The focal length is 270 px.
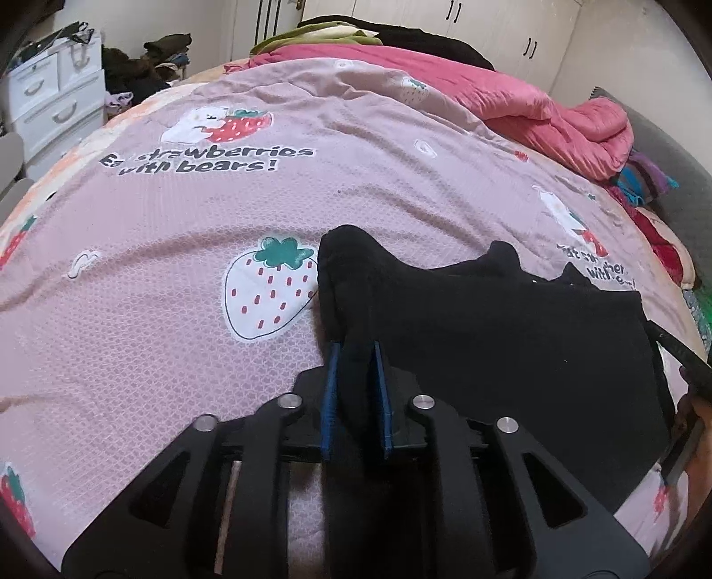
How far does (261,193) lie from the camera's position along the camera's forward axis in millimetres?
205

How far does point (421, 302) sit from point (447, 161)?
0.264m

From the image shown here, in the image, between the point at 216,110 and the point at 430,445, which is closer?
the point at 430,445

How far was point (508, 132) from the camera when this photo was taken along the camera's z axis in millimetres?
652

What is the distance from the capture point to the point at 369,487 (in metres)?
0.085

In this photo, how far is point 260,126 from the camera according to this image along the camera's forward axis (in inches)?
11.30

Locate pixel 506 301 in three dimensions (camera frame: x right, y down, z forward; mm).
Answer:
(99, 12, 161)

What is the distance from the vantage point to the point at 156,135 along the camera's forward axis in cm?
24.9

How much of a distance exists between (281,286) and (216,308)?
0.131 ft

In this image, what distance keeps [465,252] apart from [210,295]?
0.635 feet

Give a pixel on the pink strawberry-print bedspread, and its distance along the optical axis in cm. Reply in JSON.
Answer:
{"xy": [177, 311], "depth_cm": 12.9}

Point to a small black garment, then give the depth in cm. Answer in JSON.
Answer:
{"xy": [511, 338], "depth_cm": 14.3}

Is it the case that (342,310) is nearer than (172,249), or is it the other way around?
(342,310)

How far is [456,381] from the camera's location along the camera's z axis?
0.411 ft

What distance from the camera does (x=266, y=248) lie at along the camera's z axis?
171mm

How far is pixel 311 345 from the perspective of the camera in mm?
138

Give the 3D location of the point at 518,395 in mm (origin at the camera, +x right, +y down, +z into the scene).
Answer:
(91, 62, 125)

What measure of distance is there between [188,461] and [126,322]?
11.2 cm

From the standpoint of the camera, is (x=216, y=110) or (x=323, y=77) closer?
(x=216, y=110)
